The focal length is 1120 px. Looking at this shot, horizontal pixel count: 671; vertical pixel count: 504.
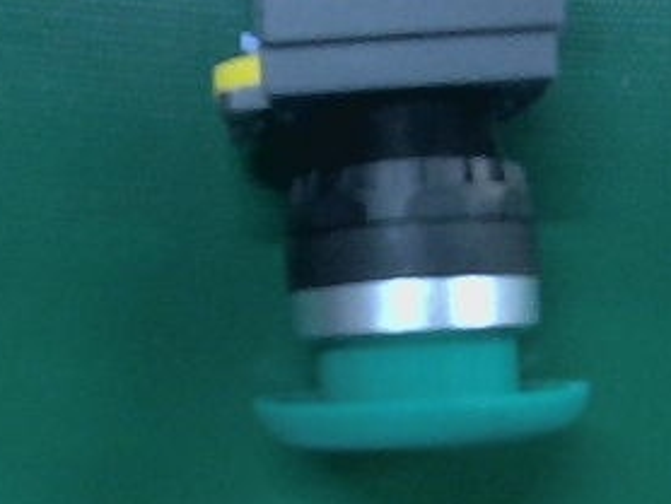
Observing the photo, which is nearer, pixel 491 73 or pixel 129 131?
pixel 491 73

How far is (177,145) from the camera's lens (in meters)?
0.143

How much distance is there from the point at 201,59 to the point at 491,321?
0.163 feet

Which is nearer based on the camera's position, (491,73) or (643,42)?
(491,73)

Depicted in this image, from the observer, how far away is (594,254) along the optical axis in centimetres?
14.5

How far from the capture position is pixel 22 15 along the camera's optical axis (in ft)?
0.465

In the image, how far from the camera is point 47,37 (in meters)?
0.142

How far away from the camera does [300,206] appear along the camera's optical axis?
0.431 feet

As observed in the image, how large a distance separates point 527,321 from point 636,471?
32 millimetres

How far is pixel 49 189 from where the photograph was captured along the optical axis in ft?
0.466

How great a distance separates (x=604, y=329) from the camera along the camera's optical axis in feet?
0.475

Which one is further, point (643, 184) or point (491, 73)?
point (643, 184)

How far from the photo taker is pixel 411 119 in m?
0.126

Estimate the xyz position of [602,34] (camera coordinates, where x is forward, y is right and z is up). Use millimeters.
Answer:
(144, 33, 27)

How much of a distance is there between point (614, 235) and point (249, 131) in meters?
0.048

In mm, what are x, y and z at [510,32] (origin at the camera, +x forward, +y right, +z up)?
(122, 19, 23)

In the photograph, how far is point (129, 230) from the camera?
0.467 feet

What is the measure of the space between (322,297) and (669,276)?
4.8cm

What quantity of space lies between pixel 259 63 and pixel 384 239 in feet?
0.077

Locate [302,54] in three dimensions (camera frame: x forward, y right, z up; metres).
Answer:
(0.122, -0.003, 0.021)
